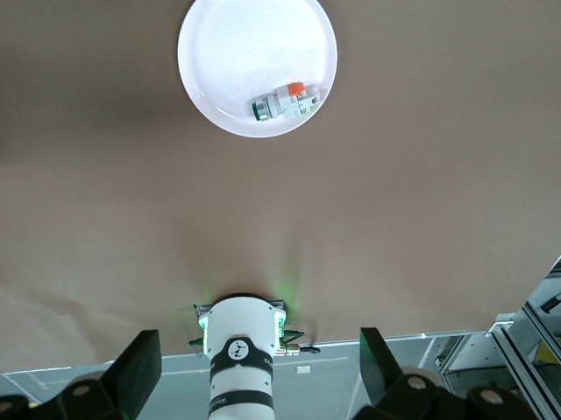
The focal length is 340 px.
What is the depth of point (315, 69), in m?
0.42
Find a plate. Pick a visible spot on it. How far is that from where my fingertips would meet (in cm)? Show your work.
Where the fingertips would meet: pixel (260, 334), depth: about 16.4 cm
Plate: pixel (242, 48), depth: about 39.5 cm
Forward = object depth - fingertip depth = 39.5 - 16.4 = 23.1 cm
Right of the fingertips: about -3.6 cm
Down from the fingertips: about -25.1 cm
Total distance = sqrt(forward^2 + right^2 + down^2) = sqrt(23.1^2 + (-3.6)^2 + (-25.1)^2) = 34.3 cm
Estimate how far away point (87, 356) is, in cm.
81.7
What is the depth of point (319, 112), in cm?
45.6
